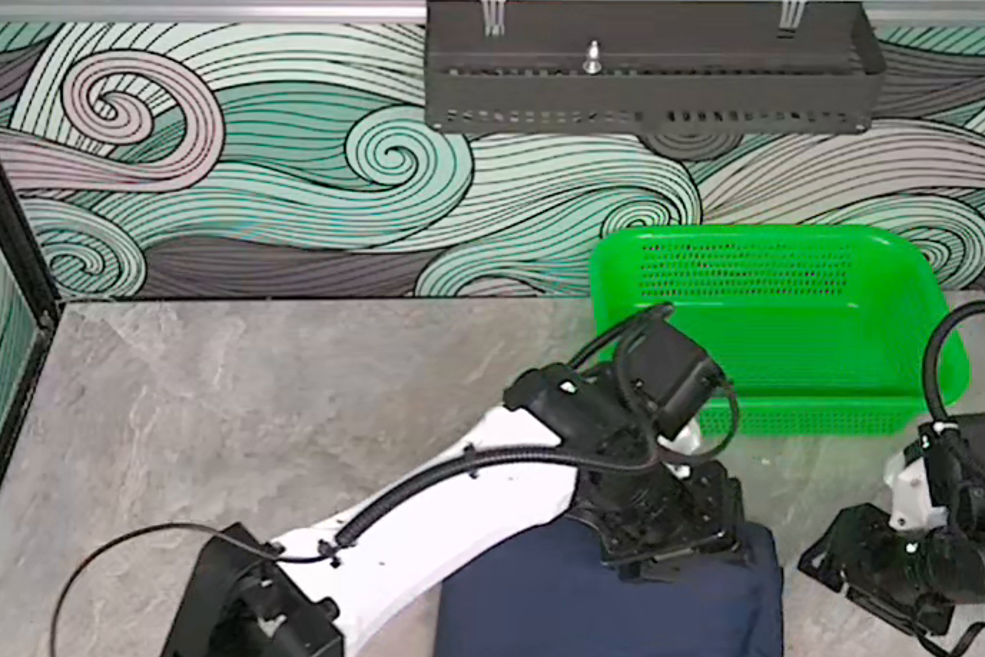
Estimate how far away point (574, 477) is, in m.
0.616
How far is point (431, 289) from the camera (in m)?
1.284
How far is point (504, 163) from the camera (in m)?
1.150
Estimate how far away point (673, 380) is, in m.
0.685
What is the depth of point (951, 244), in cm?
124.9
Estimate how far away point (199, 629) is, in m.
0.536
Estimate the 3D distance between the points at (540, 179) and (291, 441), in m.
0.402
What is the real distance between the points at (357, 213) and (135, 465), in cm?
37.4
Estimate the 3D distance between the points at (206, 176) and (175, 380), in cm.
23.1
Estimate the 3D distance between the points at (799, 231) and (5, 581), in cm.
93.4
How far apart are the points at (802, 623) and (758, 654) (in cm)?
10.5
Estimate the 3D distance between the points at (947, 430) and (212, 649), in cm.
48.8
